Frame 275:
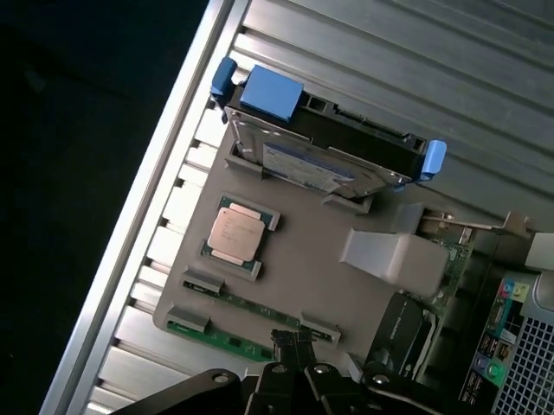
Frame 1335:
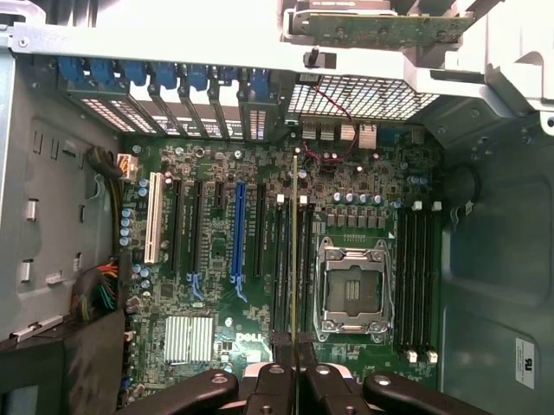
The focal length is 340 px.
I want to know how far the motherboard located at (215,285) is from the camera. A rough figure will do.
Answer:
34 centimeters
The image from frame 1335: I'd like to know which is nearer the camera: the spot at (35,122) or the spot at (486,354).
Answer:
the spot at (35,122)
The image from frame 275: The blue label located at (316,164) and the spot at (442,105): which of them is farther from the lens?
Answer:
the spot at (442,105)
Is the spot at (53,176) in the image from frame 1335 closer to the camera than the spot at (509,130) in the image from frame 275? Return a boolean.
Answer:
true
